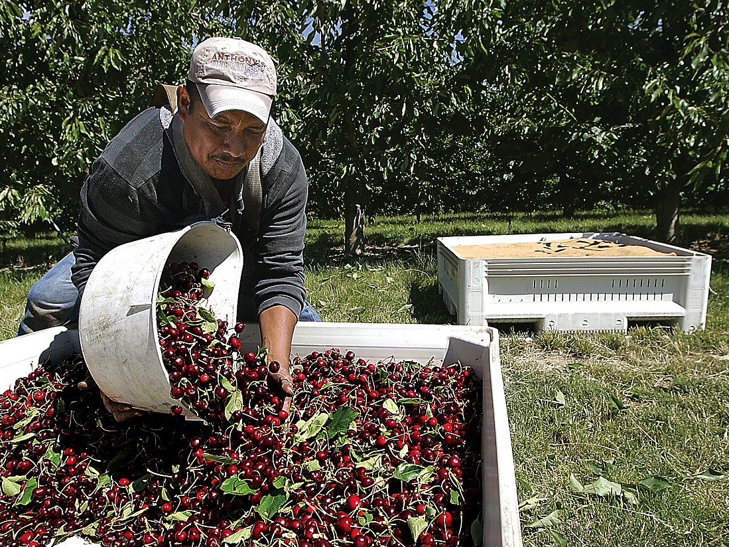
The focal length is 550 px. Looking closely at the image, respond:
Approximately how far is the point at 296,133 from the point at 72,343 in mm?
4580

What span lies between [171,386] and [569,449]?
173 centimetres

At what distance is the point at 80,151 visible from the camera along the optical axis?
6092 millimetres

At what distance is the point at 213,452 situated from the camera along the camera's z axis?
1426 millimetres

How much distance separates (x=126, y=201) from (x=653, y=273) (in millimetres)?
3239

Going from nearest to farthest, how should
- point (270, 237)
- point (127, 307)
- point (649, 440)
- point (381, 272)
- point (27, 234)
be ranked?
point (127, 307)
point (270, 237)
point (649, 440)
point (381, 272)
point (27, 234)

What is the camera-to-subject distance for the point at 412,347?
2078 millimetres

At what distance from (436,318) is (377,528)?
9.57 feet

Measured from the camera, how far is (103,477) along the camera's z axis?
143cm

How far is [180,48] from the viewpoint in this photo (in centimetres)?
717

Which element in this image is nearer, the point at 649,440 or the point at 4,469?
the point at 4,469

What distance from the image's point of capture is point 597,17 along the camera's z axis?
5.96 metres

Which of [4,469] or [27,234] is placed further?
[27,234]

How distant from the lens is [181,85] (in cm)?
161

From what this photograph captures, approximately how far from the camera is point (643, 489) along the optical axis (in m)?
2.03

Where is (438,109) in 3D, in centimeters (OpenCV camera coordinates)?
(79, -175, 591)

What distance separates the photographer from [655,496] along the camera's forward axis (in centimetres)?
198

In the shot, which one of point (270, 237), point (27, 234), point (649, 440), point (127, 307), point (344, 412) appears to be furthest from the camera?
point (27, 234)

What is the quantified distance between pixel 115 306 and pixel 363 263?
5.10 meters

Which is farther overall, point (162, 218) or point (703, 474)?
point (703, 474)

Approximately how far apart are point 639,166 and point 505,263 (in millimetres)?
4451

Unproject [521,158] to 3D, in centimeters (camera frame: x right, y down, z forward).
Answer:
(310, -228, 1092)

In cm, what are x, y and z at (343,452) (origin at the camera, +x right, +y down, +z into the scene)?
(-6, 48, 148)
